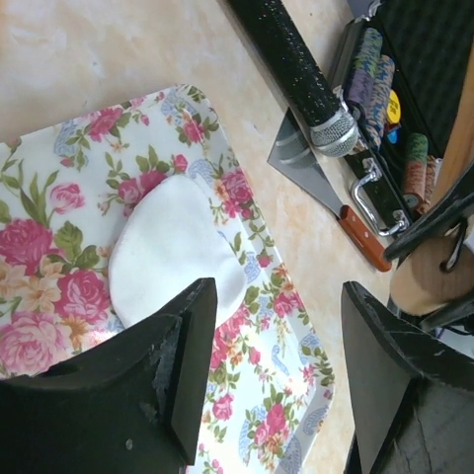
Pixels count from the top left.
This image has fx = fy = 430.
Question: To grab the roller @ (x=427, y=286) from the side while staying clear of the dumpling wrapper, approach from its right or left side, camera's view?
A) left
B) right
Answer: B

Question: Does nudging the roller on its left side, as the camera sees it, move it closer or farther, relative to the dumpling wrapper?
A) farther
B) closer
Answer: A

